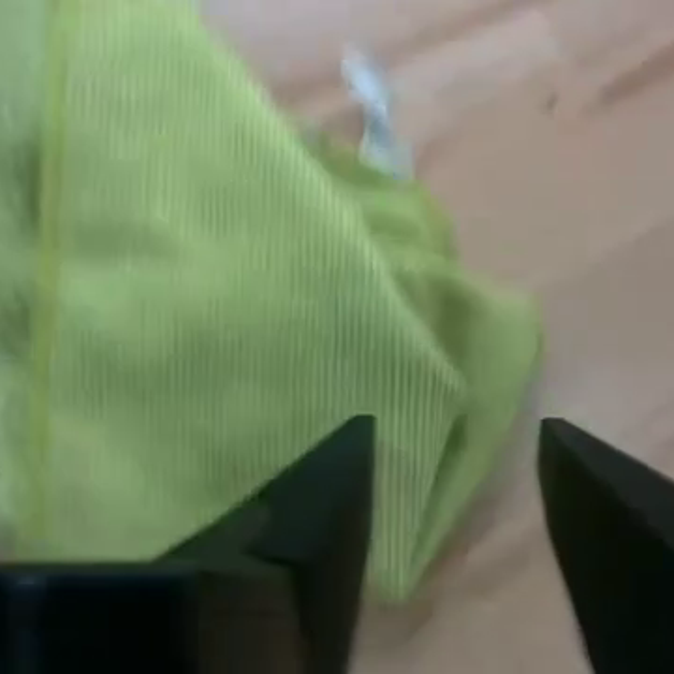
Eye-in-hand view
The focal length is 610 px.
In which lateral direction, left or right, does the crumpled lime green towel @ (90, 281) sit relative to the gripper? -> Left
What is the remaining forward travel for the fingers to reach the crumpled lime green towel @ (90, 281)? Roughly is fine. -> 4 centimeters
